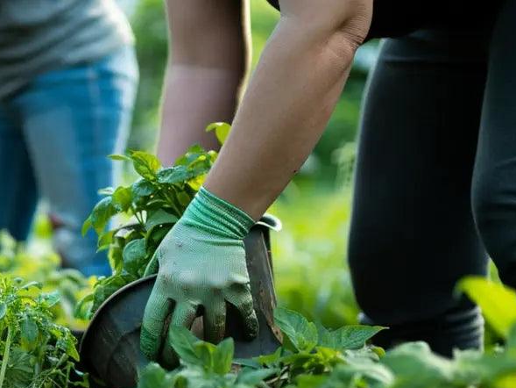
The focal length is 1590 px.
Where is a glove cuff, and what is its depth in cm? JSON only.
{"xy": [218, 216], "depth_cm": 174.9}
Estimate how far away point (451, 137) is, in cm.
215.5
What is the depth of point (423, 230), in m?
2.187
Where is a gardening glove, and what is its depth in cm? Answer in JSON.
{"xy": [200, 275], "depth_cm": 174.4}
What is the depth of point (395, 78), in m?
2.155
